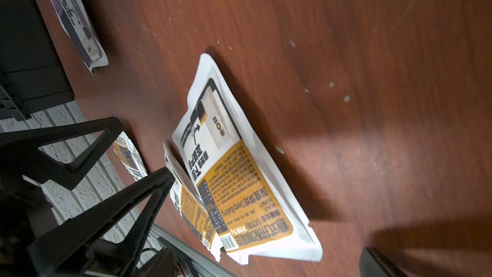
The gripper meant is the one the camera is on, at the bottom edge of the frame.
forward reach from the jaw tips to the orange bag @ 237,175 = 2 in
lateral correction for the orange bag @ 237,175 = left
